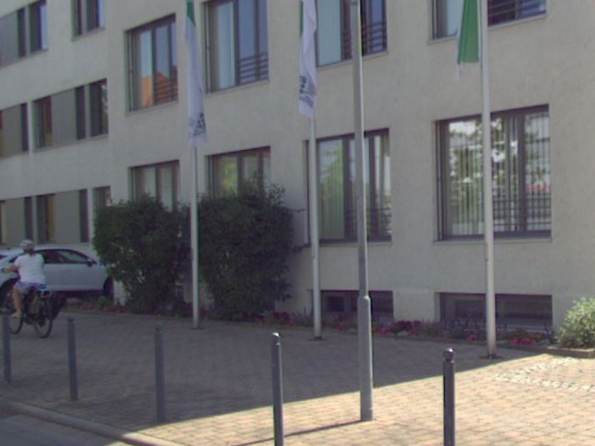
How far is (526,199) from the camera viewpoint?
13.4m

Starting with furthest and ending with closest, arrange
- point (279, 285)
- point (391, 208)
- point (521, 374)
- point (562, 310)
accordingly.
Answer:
point (279, 285) → point (391, 208) → point (562, 310) → point (521, 374)

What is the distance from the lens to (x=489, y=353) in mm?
11583

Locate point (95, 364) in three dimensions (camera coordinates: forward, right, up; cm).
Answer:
(1297, -281, -196)

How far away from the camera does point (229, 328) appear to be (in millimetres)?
16498

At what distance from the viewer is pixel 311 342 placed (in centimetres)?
1380

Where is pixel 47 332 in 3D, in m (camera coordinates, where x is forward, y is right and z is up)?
(16.25, -4.33, -1.89)

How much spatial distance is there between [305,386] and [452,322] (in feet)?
16.5

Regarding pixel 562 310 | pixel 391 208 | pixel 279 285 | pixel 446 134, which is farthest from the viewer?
pixel 279 285

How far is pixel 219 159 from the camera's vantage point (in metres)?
19.7

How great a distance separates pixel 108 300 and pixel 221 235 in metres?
8.83

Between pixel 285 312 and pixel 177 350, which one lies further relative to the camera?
pixel 285 312

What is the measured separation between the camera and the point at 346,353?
12.5 m

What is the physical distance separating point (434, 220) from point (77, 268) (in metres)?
11.9

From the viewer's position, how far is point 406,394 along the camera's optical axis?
9222mm

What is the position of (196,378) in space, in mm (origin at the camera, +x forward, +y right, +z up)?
(11124, -1218, -1870)

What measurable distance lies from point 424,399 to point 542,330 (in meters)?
4.66

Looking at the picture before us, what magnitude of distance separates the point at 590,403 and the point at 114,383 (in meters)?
5.76

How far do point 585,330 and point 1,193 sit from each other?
92.5 feet

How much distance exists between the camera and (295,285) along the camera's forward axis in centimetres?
1737

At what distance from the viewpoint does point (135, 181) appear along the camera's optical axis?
22535 millimetres

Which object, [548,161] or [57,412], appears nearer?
[57,412]

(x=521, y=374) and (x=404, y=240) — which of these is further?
(x=404, y=240)
